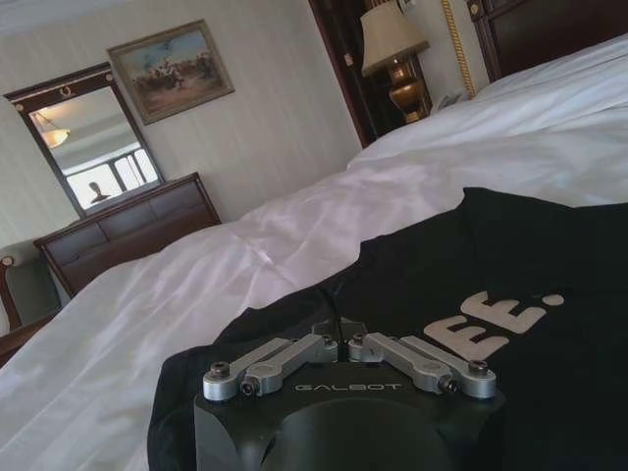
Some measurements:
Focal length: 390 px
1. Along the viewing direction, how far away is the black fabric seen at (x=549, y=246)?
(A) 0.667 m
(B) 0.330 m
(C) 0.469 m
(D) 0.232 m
B
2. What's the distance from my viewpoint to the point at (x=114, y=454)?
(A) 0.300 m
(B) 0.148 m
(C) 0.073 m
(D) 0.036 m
A
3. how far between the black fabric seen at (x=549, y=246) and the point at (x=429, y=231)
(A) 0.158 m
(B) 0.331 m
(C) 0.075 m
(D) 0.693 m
A
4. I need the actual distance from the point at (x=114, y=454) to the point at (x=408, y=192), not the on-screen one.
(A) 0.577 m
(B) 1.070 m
A
